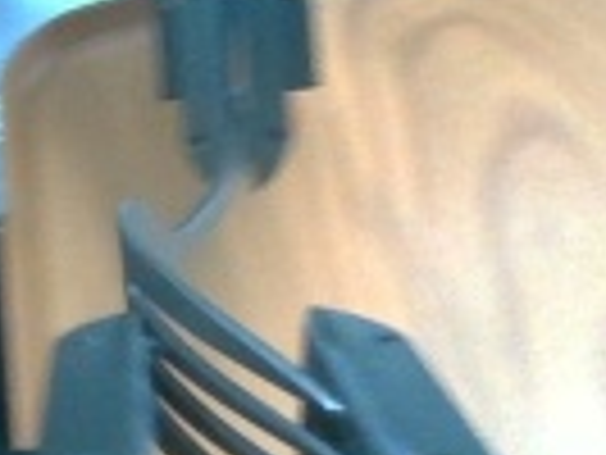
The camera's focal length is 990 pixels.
Along the viewing direction, how far away is the spot at pixel (x=430, y=220) (meters)? It's roughly 0.270 m from the lens.
Give me the depth of the spot at pixel (x=590, y=443). I need it in meters. It's roughly 0.222 m from the lens.
Please tell me the depth of the spot at pixel (x=366, y=93) as seen from the camera. I need it in meters. Somewhere near 0.306 m.
